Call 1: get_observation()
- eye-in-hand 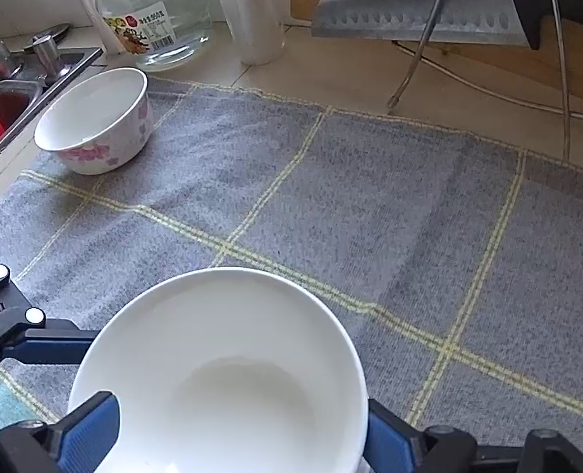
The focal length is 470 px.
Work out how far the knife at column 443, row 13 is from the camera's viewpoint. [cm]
29
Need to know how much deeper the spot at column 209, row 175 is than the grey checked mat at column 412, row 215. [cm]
5
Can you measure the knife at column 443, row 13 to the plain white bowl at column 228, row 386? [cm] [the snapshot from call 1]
28
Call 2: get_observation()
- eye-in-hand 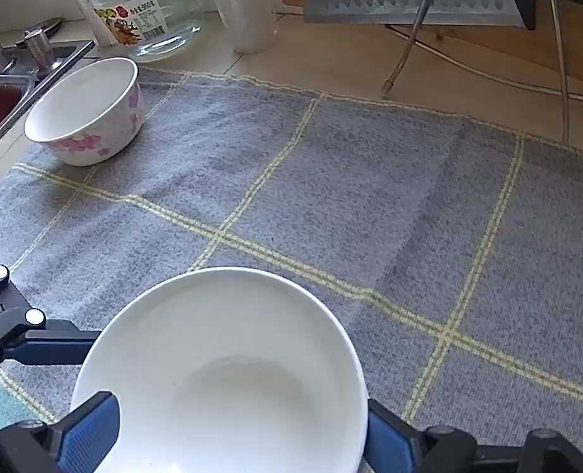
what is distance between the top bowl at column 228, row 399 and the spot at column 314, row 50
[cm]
35
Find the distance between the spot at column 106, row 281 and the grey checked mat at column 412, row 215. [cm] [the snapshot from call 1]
21
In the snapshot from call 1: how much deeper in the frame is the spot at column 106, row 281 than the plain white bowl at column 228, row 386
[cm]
15
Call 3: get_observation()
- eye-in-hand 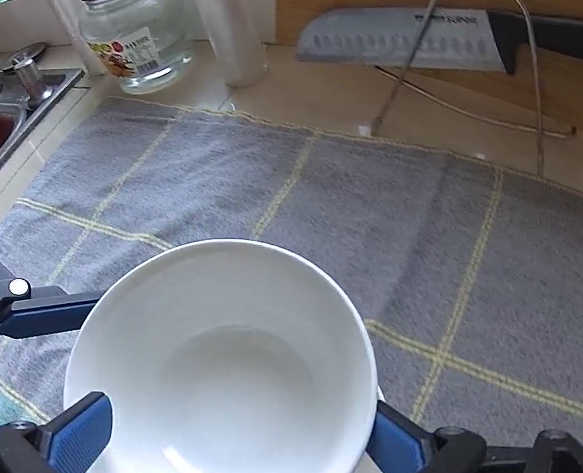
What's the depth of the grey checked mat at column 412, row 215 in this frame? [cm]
33
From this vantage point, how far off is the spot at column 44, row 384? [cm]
29
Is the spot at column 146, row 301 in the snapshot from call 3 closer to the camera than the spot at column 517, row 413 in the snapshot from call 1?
Yes
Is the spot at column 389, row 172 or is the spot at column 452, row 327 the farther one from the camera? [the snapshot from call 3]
spot at column 389, row 172
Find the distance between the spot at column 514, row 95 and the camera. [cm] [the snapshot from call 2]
33
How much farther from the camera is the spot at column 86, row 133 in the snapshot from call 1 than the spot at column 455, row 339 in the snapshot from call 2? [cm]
18
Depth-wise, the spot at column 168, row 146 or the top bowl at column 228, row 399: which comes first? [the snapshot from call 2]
top bowl at column 228, row 399
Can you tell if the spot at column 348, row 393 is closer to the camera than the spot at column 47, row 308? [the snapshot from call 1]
Yes
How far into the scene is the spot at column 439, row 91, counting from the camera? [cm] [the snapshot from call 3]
40
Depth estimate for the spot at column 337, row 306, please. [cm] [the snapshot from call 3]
14
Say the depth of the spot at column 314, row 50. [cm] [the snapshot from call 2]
41
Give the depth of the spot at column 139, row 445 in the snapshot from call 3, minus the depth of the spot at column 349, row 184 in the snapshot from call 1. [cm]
-18
